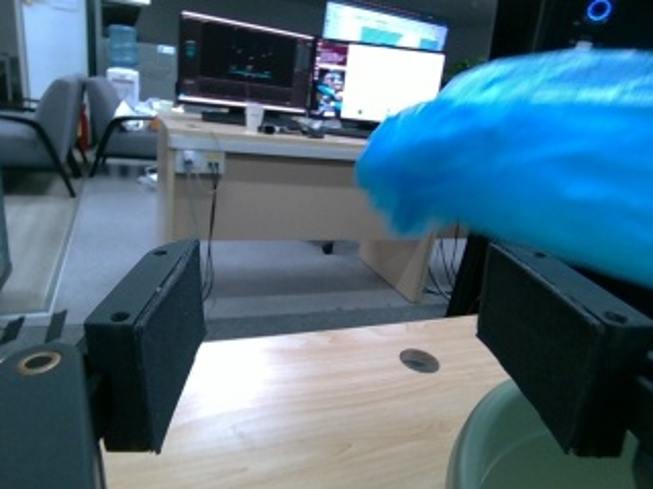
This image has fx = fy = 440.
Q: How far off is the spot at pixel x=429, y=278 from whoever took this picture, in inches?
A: 98.2 inches.
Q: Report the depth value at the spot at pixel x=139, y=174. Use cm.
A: 372.0 centimetres.
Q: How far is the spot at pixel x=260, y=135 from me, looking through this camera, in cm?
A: 163.9 centimetres.
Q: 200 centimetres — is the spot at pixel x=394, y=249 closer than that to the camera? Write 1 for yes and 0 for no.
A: 0
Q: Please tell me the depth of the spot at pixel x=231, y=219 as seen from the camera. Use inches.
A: 65.9 inches.
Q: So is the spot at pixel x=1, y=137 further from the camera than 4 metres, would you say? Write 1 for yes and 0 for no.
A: 0
